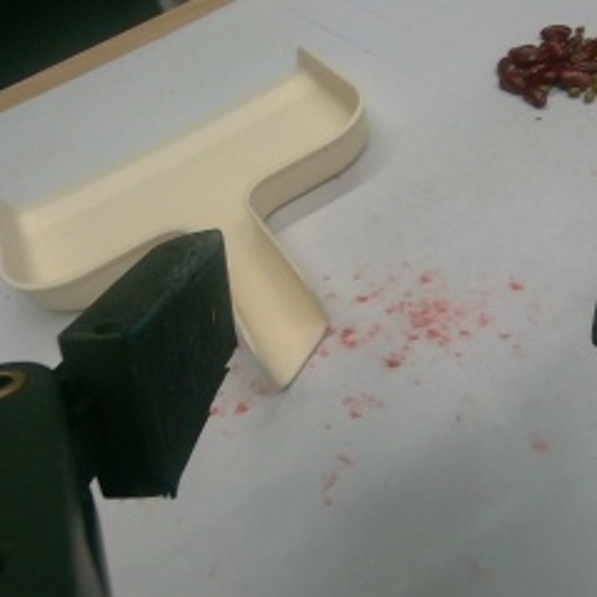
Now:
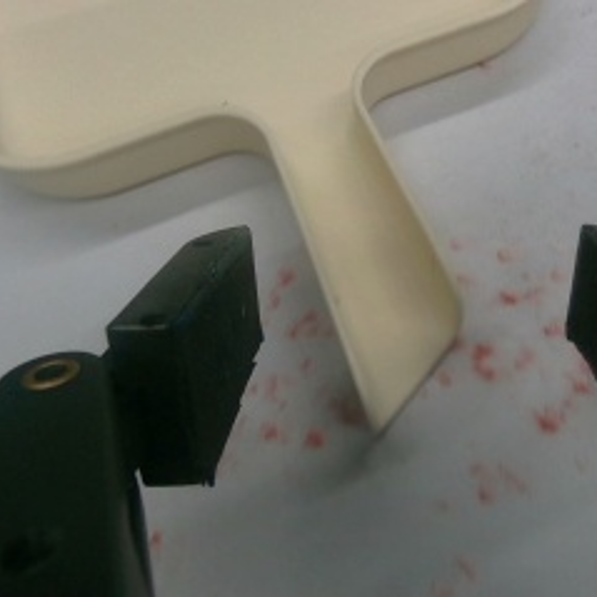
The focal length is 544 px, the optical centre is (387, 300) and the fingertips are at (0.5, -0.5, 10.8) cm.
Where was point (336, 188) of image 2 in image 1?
[249, 265]
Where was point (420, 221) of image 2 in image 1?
[296, 271]
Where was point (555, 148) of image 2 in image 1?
[386, 209]
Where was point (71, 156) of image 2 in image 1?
[74, 270]
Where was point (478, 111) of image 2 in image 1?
[336, 202]
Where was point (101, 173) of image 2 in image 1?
[94, 282]
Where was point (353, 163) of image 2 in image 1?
[258, 249]
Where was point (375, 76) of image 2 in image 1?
[264, 195]
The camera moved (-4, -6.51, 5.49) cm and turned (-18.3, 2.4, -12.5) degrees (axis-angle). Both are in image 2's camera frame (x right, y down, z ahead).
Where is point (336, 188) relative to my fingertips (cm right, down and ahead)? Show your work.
In image 1: (249, 265)
Lens distortion: small
With the camera's turn undone = (249, 265) rotated by (18.3, -2.4, 12.5) degrees = (244, 44)
Shift in y = 44 - 188 = -144 px
Pixels from centre = 44 - 300 = -256 px
Depth = (focal length * move down - pixels from centre * move ahead) / shift = (544 * (-6.51) - (-256) * 5.49) / (-144) = (-3541.44 - (-1405.44)) / (-144) = -2136 / (-144) = 14.8 cm
Right of the camera = (x - centre x) * depth / focal length = (336 - 387) * 14.8 / 544 = -1.4 cm
Down from the camera = (y - centre y) * depth / focal length = (188 - 300) * 14.8 / 544 = -3.0 cm
From the fingertips = (right, down, depth) - fingertips = (-1.4, -3.0, 14.8) - (0.5, -0.5, 10.8) = (-1.9, -2.5, 4.0) cm
Between the fingers? no
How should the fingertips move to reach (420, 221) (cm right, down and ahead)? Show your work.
In image 1: (296, 271)
Lens distortion: small
With the camera's turn undone = (296, 271) rotated by (18.3, -2.4, 12.5) degrees = (294, 64)
Shift in y = 64 - 221 = -157 px
Pixels from centre = 64 - 300 = -236 px
Depth = (focal length * move down - pixels from centre * move ahead) / shift = (544 * (-6.51) - (-236) * 5.49) / (-157) = (-3541.44 - (-1295.64)) / (-157) = -2245.8 / (-157) = 14.3 cm
Right of the camera = (x - centre x) * depth / focal length = (420 - 387) * 14.3 / 544 = 0.9 cm
Down from the camera = (y - centre y) * depth / focal length = (221 - 300) * 14.3 / 544 = -2.1 cm
From the fingertips = (right, down, depth) - fingertips = (0.9, -2.1, 14.3) - (0.5, -0.5, 10.8) = (0.4, -1.6, 3.5) cm
Between the fingers? no
